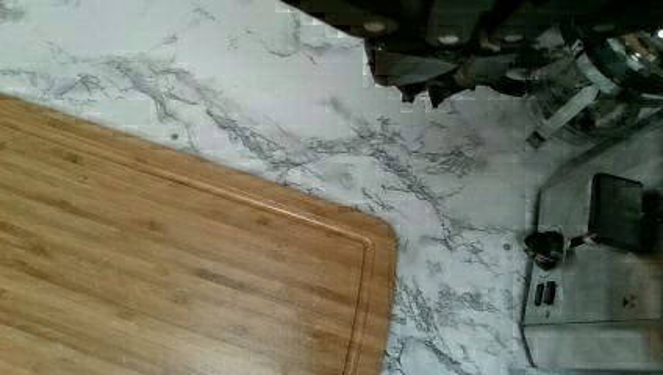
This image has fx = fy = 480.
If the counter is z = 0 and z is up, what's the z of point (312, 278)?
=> around 1.8 centimetres
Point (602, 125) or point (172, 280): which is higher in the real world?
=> point (602, 125)
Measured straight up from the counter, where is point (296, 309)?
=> around 1.8 centimetres
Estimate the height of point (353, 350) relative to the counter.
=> around 1.8 centimetres
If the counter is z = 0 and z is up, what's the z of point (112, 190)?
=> around 1.9 centimetres
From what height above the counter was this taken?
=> around 38.6 centimetres
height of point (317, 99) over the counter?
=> around 0.0 centimetres
